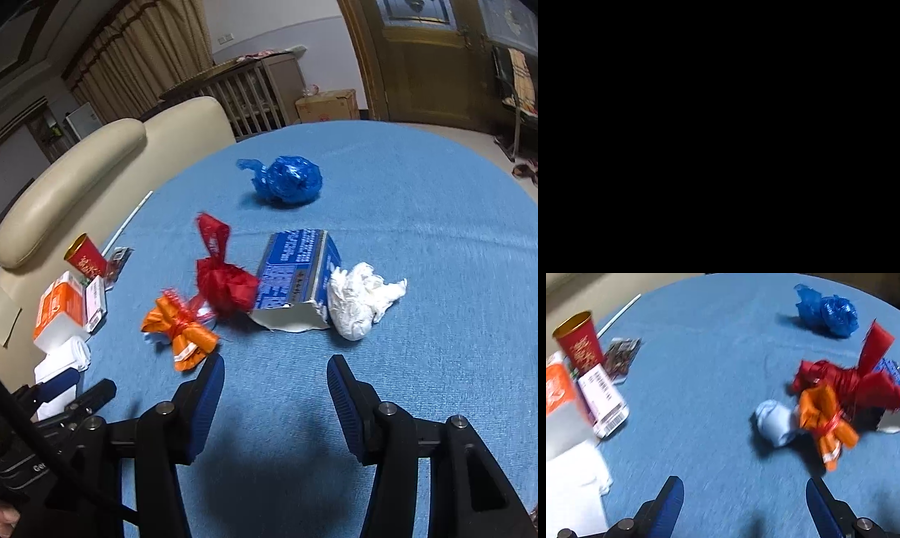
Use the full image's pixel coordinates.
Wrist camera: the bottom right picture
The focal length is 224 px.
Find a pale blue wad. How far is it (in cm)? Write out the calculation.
Position in the image: (776, 422)
Edge pixels: (763, 437), (788, 407)
Size in the image = √((788 - 763)² + (437 - 407)²) = 39 px
Actual size ≈ 3.4 cm
Distance from the camera = focal length · actual size / size in the image = 224 · 3.4 / 39 = 19.5 cm
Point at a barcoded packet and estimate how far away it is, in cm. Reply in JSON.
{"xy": [604, 399], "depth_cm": 21.8}
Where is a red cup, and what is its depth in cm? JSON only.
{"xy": [578, 344], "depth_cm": 23.0}
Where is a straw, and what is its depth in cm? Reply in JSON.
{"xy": [618, 315], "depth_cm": 38.6}
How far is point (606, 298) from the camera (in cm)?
38.4
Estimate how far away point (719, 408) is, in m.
0.234
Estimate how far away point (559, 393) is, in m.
0.153
